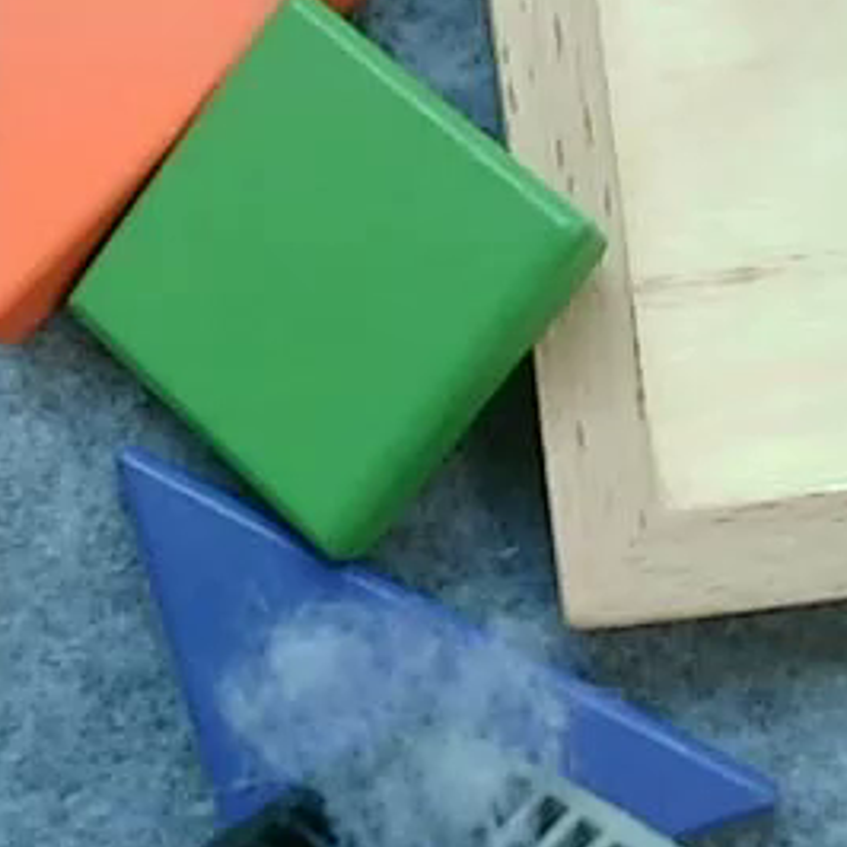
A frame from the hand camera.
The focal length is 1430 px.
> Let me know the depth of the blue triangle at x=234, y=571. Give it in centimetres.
12.4 centimetres.
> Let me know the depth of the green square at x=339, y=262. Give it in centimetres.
11.9 centimetres.
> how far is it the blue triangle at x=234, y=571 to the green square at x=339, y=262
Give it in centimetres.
2.8 centimetres.
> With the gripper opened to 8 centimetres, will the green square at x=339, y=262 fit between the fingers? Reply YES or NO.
YES.
